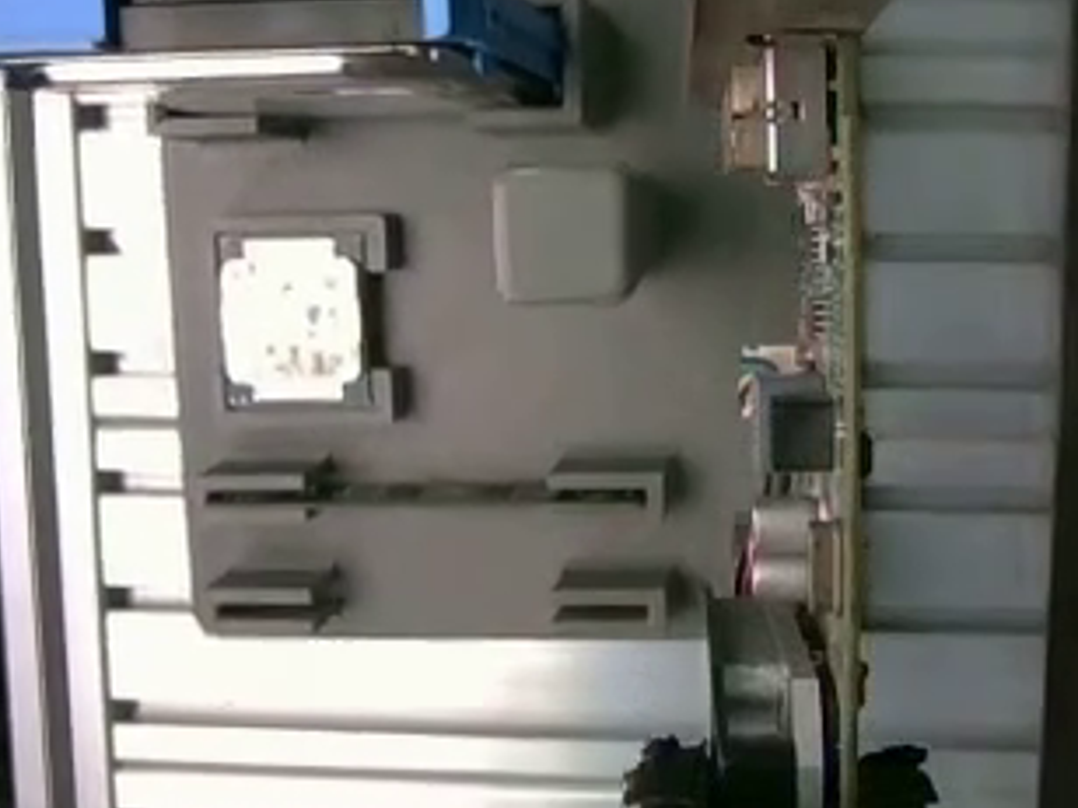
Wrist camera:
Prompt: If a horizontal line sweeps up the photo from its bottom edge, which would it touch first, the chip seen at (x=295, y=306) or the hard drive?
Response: the chip

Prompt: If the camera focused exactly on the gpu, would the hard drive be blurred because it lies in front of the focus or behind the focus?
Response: behind the focus

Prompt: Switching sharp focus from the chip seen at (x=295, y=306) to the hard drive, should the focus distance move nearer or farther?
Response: nearer

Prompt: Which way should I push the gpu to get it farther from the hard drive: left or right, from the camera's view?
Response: right

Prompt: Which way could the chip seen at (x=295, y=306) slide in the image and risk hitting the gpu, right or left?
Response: right

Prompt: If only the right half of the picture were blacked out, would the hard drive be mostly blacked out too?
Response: no

